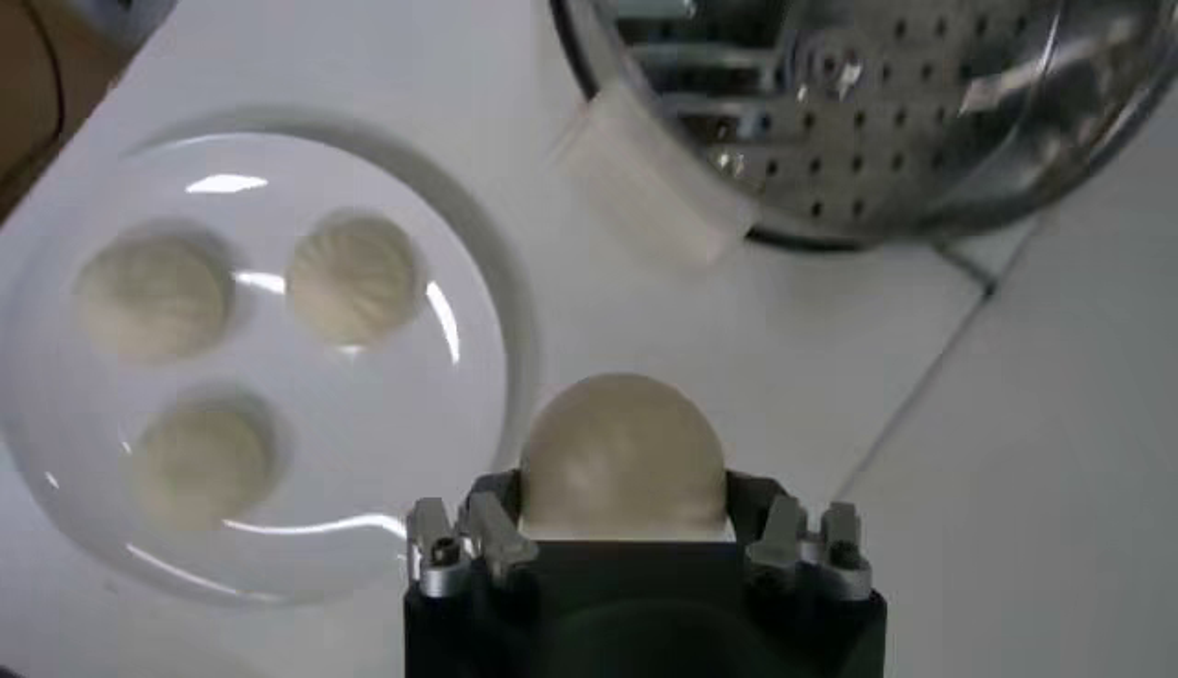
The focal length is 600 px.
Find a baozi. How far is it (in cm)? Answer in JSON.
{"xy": [619, 457], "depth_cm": 22.0}
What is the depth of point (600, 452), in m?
0.22
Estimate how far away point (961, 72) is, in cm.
32.1
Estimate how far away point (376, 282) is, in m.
0.40
